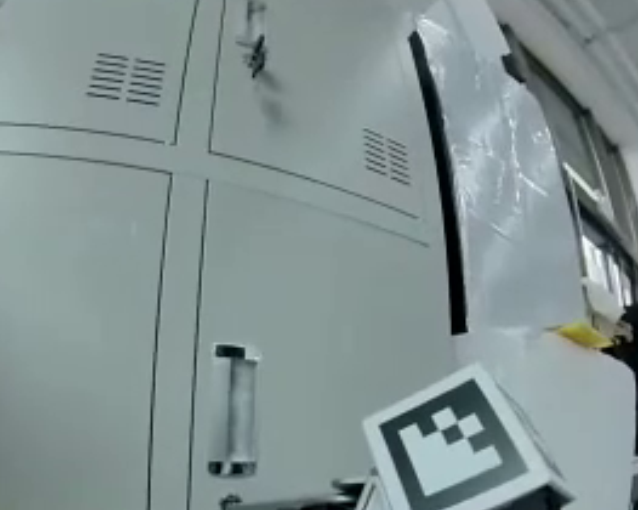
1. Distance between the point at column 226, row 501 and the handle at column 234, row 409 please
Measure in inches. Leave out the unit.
3.0
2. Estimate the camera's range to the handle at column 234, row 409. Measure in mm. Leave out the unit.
265
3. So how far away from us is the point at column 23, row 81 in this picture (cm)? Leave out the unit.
28.0
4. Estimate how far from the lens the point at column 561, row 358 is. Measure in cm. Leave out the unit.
47.0
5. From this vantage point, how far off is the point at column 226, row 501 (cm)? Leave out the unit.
23.2
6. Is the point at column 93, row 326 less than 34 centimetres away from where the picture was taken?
yes
